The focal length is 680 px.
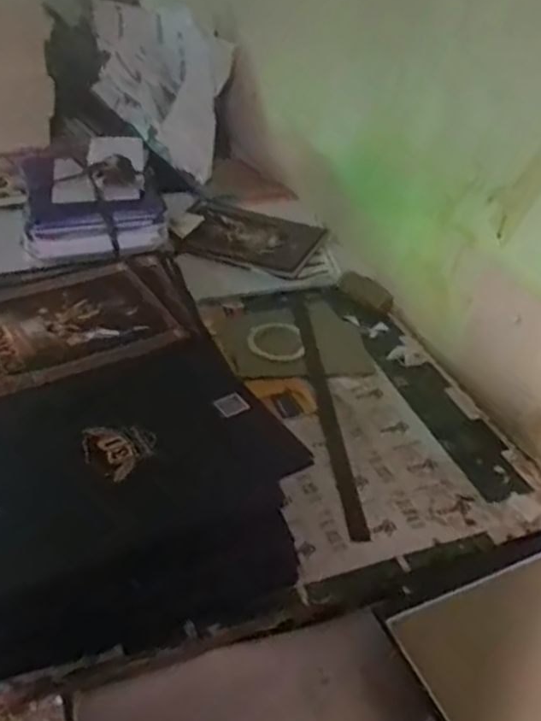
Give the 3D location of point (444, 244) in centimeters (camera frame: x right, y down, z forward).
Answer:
(27.8, -18.5, 106.2)

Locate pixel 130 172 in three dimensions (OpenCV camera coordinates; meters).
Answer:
(-0.274, -0.370, 1.311)

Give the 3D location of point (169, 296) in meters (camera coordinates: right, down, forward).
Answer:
(-0.131, -0.085, 0.885)

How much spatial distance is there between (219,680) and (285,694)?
7.0cm

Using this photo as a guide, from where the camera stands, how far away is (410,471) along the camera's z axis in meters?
0.92

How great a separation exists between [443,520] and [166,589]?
1.151 ft

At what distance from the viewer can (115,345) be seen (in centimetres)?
80.8

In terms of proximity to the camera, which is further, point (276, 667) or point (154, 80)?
point (154, 80)

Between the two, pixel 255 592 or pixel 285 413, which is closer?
pixel 255 592

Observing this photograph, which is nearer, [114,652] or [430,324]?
[114,652]

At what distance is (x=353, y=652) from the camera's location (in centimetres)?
74.9

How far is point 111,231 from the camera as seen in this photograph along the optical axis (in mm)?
1238

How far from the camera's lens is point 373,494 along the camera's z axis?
881 millimetres

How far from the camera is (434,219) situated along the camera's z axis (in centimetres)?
110.4

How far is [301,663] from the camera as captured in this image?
74.7cm

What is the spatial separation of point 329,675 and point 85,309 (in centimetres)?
49.7

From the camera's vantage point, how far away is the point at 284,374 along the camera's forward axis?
41.85 inches

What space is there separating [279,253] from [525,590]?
77.6 centimetres

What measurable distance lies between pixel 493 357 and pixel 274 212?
25.93 inches

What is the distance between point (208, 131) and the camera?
1670mm

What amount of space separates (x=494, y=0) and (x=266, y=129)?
865 mm

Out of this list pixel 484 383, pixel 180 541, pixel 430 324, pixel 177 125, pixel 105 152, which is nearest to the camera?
pixel 180 541

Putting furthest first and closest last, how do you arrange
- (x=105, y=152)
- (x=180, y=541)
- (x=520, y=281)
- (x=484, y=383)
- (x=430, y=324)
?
(x=105, y=152) > (x=430, y=324) > (x=484, y=383) > (x=520, y=281) > (x=180, y=541)
